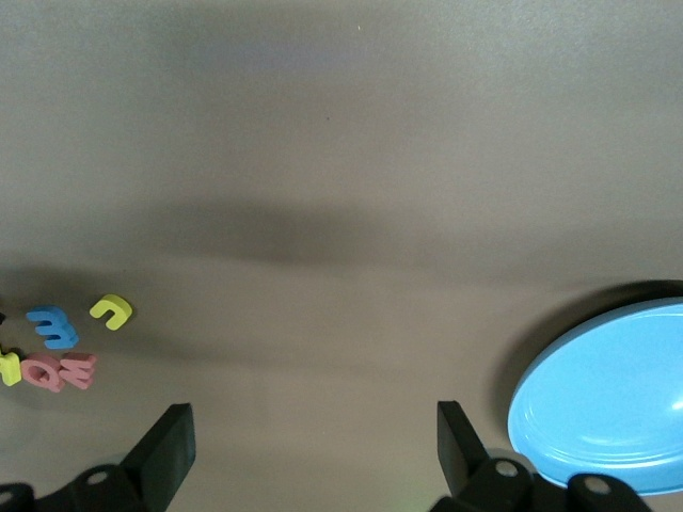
From the viewpoint of this shot, is the blue letter at (53,325) under 0.1 metres away? (yes/no)
=> No
How much greater is the camera distance to pixel (482,386) than to pixel (594,134)? In m, please. Leave out the unit.
=> 0.099
For the log: distance between the blue letter at (53,325) and the blue plate at (609,394)? In m, please. Leave out the unit.
=> 0.419
Give me the depth of the blue plate at (609,394). In m, please. Leave out the unit.
=> 0.305
From this vantage point, how far off is pixel (425,475)? In m, please. Leave out the unit.
=> 0.379
Does pixel (413,319) or pixel (190,120) sit farther from the camera?
=> pixel (413,319)
What's the as-the-crow-flies distance from pixel (413,319) to pixel (110,354)? In m, please. Leave out the unit.
=> 0.241
